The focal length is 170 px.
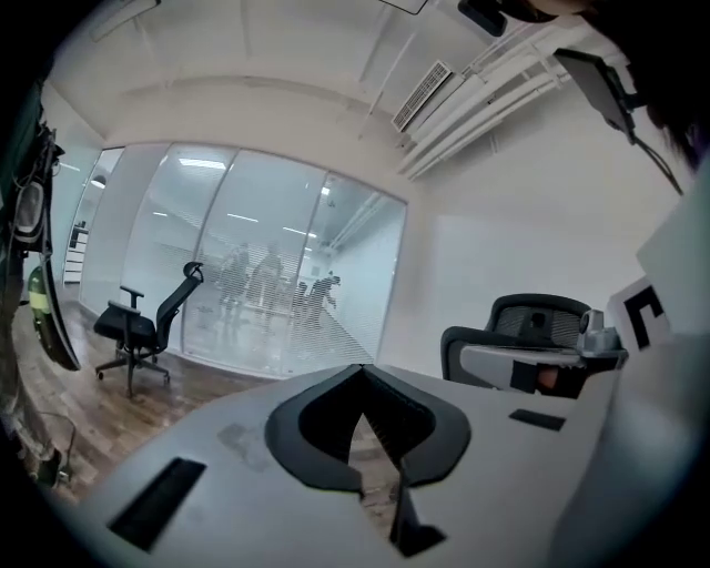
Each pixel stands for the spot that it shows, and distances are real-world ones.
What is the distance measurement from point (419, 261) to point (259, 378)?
2299 mm

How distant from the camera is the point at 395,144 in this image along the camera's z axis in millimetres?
1983

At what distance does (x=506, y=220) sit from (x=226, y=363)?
2.982m

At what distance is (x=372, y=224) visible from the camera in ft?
6.222

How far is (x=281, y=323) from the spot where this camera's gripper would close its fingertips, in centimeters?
169.0

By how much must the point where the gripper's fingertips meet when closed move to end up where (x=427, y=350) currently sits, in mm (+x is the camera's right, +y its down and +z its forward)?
(764, 674, 1580)

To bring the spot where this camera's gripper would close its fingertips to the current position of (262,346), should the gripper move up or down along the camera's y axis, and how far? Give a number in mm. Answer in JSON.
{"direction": "down", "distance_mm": 584}

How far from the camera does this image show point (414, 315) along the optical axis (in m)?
1.987

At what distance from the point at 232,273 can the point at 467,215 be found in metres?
2.446

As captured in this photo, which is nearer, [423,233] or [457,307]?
[457,307]

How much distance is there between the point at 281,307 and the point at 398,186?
204.4cm

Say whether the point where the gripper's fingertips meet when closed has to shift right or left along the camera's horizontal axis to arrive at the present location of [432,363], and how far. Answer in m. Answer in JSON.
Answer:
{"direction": "right", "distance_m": 0.787}

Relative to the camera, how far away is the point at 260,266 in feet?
4.930

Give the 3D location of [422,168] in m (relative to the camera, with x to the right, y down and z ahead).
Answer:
(0.826, -1.480, 1.807)

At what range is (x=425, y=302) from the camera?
1.865m

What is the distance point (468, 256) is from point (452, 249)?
9.34 inches

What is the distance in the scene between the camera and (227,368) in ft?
4.478

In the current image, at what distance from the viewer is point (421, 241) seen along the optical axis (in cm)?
208.9

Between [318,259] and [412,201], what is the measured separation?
146.3 cm

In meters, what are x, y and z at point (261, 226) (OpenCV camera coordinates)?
(-0.961, -0.573, 1.498)

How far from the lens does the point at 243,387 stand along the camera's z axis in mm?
1214

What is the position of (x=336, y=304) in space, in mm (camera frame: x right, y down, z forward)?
(-218, 220, 1760)

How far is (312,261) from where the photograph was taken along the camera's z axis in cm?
167.4
